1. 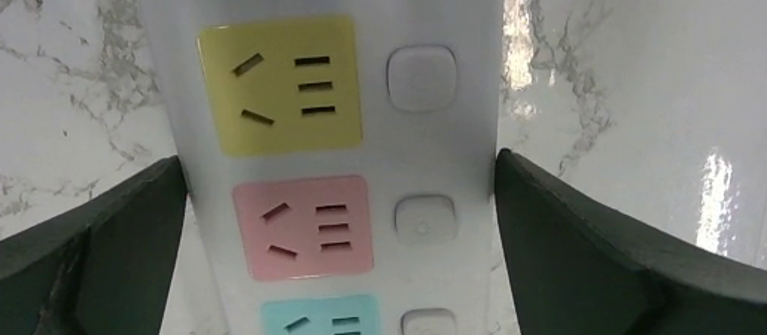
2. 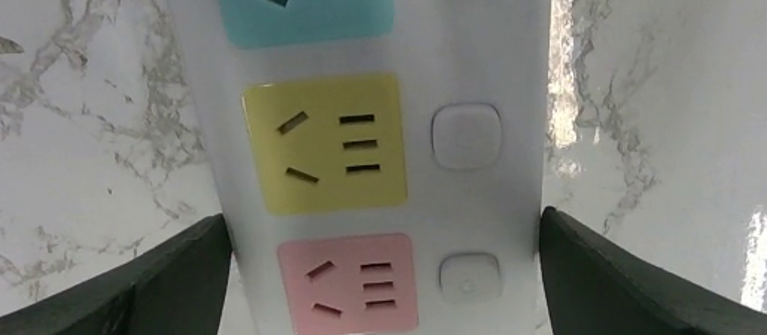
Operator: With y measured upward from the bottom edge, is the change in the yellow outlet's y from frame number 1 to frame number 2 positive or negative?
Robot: Negative.
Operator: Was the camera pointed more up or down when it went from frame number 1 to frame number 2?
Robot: Up.
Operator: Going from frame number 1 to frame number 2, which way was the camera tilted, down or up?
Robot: Up.
